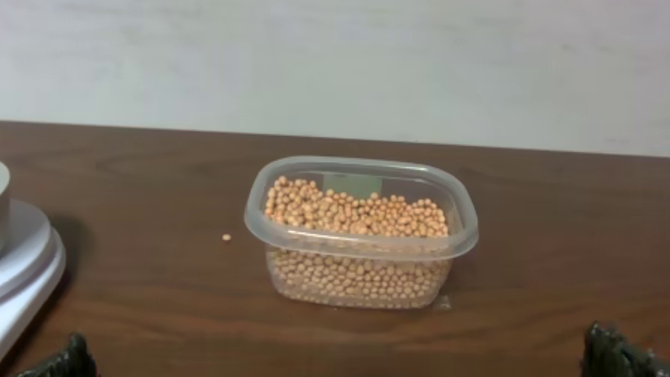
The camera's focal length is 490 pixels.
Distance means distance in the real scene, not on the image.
**Q: distance between pixel (15, 0) and pixel (299, 17)? A rough figure will do. Say it as you would aloud.**
thirty-one centimetres

**Compute the depth of pixel (393, 85) in camera coordinates. A rough figure will do. Say it as you would aloud.**
fifty-nine centimetres

**How far does the camera sit from pixel (15, 0)? A rough figure will do. Say it as you would aloud.**
fifty-four centimetres

**Estimate the distance between the camera and pixel (418, 200). A rough figure will do. Say it as you would aloud.**
thirty-nine centimetres

**What's the depth of pixel (582, 298) in this frame? A rough figure will do. Say it as you would aloud.**
thirty-seven centimetres

